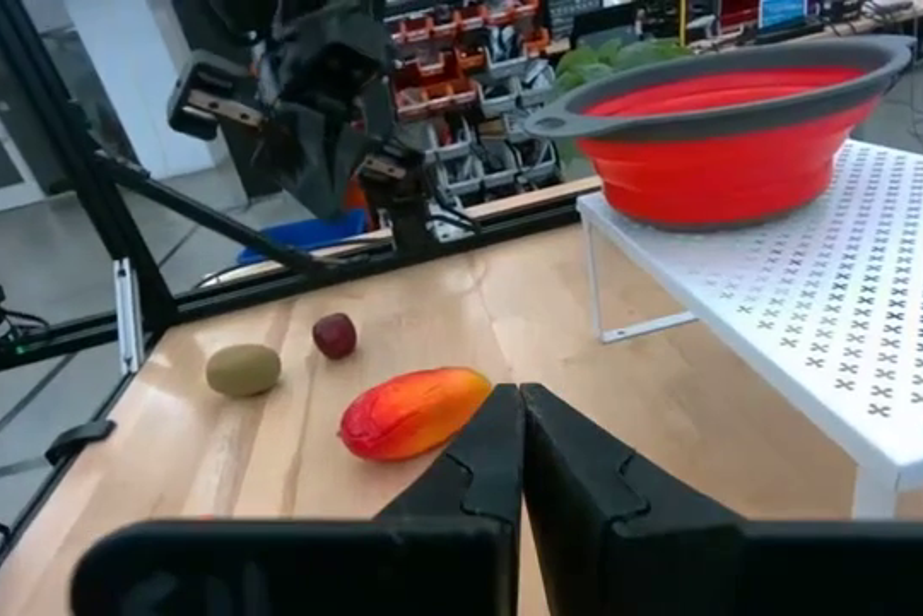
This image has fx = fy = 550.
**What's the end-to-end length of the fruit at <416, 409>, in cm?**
Somewhere around 11.8 cm.

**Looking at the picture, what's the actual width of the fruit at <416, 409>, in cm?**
Something like 5.8 cm.

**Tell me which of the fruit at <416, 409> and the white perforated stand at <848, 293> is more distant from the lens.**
That's the fruit.

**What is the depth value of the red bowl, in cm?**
I'd estimate 27.9 cm.

